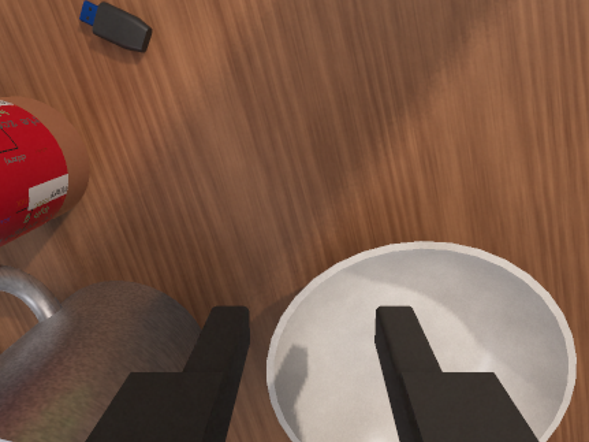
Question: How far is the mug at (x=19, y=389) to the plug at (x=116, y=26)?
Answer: I'd say 13.2 cm.

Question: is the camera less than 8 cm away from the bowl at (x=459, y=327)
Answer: no

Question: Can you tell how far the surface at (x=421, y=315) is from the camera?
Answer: Close to 18.7 cm.

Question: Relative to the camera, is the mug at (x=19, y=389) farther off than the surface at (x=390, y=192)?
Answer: no

